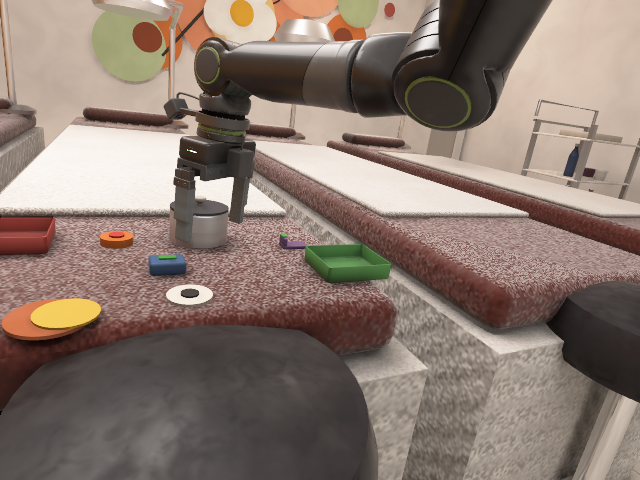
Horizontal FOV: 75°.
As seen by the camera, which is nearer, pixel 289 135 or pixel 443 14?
pixel 443 14

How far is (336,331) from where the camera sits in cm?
68.9

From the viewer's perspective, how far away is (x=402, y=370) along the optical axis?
0.727 m

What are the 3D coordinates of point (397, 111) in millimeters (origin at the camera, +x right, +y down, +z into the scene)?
(75, -125, 403)

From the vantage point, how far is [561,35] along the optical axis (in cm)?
374.6

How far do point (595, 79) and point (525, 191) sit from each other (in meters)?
2.134

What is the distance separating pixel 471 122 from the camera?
365 millimetres

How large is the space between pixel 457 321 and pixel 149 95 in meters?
4.420

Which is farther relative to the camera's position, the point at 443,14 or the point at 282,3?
the point at 282,3

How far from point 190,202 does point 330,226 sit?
3.411 feet

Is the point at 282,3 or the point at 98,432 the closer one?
the point at 98,432

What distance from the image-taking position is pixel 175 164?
1618 mm

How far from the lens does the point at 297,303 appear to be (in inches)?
26.82

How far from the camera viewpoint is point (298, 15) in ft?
15.551

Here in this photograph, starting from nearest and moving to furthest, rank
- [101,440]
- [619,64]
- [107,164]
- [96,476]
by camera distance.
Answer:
[96,476] → [101,440] → [107,164] → [619,64]

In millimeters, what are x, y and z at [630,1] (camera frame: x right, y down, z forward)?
(2428, -1865, 3239)

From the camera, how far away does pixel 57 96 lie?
4.078 m

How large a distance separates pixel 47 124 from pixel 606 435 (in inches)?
192.57

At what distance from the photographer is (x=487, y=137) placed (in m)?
4.521

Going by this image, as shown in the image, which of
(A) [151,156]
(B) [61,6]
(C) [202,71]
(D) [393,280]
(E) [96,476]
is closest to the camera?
(E) [96,476]

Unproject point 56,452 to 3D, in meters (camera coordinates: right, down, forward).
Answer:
(-0.241, 0.194, 0.378)

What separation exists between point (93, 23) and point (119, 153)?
320.0cm

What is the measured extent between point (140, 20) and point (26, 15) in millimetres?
966
